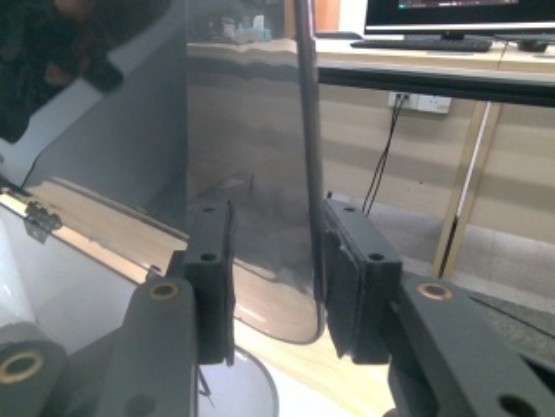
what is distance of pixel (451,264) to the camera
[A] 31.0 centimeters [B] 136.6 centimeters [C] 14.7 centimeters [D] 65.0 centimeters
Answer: B
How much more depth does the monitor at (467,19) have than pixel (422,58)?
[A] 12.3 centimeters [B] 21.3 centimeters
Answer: B
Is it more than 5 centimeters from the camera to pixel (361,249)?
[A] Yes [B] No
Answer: A
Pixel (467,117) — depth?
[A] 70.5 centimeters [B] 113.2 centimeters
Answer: B
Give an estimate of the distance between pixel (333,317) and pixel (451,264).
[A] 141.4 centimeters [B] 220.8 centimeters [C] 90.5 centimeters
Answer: A
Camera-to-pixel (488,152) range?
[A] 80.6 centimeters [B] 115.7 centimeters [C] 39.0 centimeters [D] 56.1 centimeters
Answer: B
